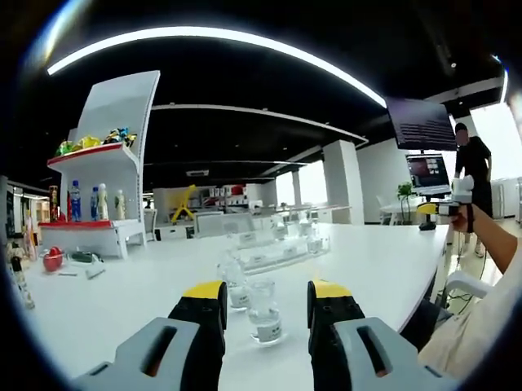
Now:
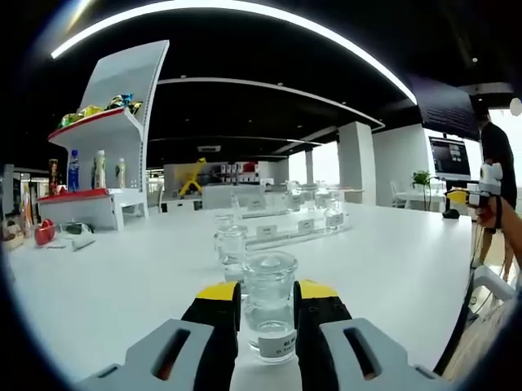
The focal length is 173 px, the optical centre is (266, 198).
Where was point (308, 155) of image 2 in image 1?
[295, 175]
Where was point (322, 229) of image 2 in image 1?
[304, 253]
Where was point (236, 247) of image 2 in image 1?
[236, 274]
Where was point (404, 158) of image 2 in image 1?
[389, 171]
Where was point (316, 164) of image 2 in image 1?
[303, 184]
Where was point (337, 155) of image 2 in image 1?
[323, 174]
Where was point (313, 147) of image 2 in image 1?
[299, 167]
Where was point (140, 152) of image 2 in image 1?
[137, 184]
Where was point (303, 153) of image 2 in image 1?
[289, 174]
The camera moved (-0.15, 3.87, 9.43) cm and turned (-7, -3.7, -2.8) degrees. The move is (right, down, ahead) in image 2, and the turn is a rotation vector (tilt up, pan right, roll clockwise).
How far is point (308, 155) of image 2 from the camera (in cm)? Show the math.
In image 1: (295, 175)
Lens distortion: small
With the camera's turn undone = (295, 175) rotated by (7, 3.7, 2.8) degrees = (309, 154)
Parallax in x = 309 - 308 = 1 px, too small to triangulate
Depth ≈ 564.1 cm
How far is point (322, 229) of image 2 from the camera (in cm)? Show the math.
In image 1: (304, 253)
Lens distortion: small
With the camera's turn undone = (304, 253) rotated by (7, 3.7, 2.8) degrees = (312, 233)
Parallax in x = 312 - 322 = -10 px
Pixels from centre = 312 - 266 = 46 px
Depth = (focal length × move right - pixels from centre × move ahead) / parallax = (173 × (-0.15) - 46 × 9.43) / (-10) = (-25.95 - 433.78) / (-10) = -459.73 / (-10) = 46.0 cm
